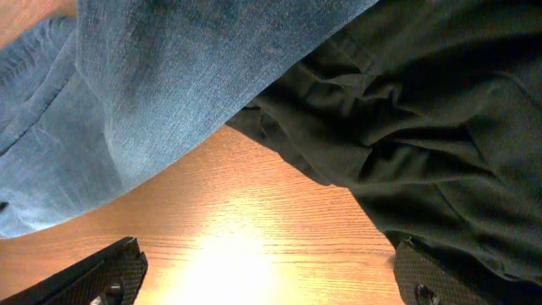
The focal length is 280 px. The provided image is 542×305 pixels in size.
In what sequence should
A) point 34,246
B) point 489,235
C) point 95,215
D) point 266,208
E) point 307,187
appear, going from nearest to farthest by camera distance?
point 489,235, point 307,187, point 266,208, point 95,215, point 34,246

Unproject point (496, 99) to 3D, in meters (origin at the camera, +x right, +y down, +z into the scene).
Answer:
(0.110, -0.025, 0.131)

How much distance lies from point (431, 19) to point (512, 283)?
6.24 inches

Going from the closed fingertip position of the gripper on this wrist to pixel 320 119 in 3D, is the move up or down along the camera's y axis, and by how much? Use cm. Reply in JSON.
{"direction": "up", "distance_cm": 5.6}

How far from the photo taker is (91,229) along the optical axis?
1.354 feet

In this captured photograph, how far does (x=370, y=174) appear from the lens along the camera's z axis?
0.174 m

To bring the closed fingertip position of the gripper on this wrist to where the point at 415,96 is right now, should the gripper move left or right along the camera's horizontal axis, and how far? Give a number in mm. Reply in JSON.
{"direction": "right", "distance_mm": 81}

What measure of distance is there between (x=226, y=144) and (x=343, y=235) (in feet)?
0.420

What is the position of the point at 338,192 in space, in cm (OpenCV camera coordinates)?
(5.5, 3.3, 21.8)

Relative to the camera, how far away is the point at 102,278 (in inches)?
2.88

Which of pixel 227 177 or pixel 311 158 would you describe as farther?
pixel 227 177

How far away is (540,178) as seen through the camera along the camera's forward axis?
0.137 m

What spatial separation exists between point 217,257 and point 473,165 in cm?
25.7

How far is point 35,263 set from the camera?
558 mm

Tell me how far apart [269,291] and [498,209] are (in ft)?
0.721

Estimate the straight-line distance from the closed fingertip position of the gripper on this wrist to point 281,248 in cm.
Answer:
17.7

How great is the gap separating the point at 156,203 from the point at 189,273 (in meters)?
0.098

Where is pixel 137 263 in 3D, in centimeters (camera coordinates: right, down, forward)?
(-4.5, 3.8, 9.3)

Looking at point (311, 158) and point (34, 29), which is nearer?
point (311, 158)

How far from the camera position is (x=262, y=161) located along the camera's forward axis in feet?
0.786

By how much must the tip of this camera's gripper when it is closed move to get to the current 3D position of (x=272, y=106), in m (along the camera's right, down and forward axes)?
(0.003, -0.066, 0.095)

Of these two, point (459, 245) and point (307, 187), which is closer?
point (459, 245)

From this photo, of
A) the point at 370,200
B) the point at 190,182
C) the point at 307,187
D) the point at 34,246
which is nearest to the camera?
the point at 370,200

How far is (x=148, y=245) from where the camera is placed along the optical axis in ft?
1.177

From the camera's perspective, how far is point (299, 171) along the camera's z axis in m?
0.227

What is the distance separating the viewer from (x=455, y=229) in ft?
0.556
